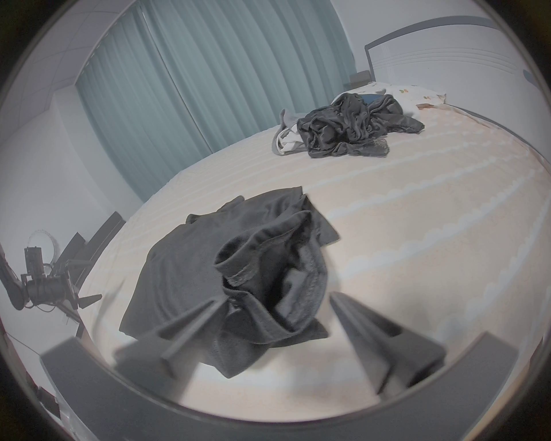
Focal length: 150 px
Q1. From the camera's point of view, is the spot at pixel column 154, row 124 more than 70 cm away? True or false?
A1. True

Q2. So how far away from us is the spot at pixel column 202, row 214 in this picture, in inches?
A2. Roughly 12.3 in from the viewpoint.

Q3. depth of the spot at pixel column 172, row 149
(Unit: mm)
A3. About 1444 mm.

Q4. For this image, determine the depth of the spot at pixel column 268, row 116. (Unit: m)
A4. Its depth is about 1.256 m.

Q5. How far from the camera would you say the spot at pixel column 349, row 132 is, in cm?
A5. Its depth is about 26.2 cm.

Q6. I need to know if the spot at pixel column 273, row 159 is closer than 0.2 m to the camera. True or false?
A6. False

